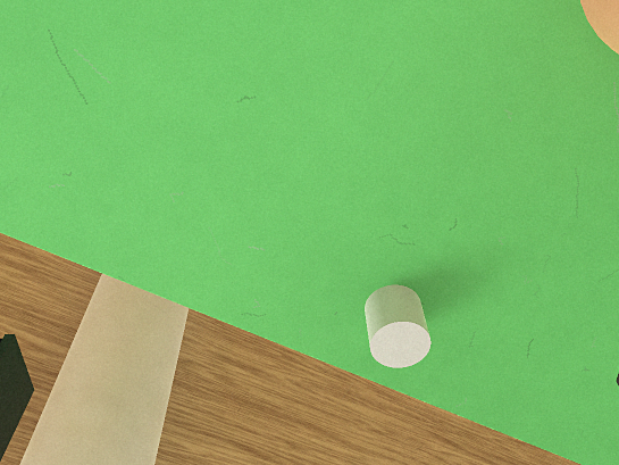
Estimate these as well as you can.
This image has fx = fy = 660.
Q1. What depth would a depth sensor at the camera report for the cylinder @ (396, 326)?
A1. 24.4 cm

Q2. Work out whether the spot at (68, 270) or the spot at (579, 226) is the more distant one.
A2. The spot at (68, 270)

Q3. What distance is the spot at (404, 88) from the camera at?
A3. 22.0 cm

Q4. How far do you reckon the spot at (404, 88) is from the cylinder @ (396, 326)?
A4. 8.7 cm

